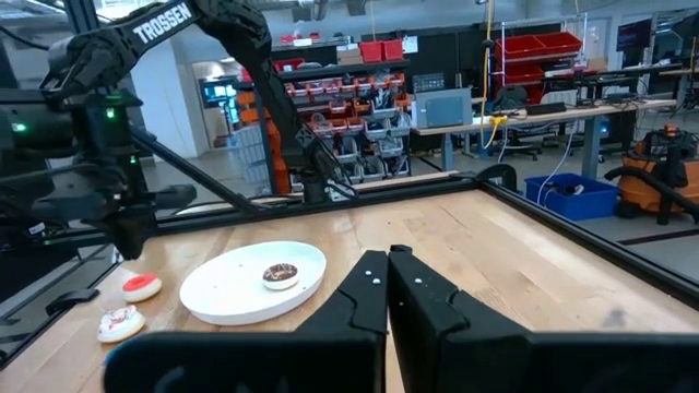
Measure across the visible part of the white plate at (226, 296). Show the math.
True size ≈ 18.1 cm
Edge pixels: (182, 301), (325, 266)
Apparent size = √((325 − 182)² + (301 − 266)²) = 147 px
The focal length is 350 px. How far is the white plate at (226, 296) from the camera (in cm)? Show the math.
Distance from the camera = focal length × true size / apparent size = 350 × 18.1 / 147 = 43.1 cm
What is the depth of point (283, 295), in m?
0.441
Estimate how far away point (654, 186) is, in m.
1.925
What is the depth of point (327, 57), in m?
2.501
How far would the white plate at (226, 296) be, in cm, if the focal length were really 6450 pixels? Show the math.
Distance from the camera = focal length × true size / apparent size = 6450 × 18.1 / 147 = 794.2 cm
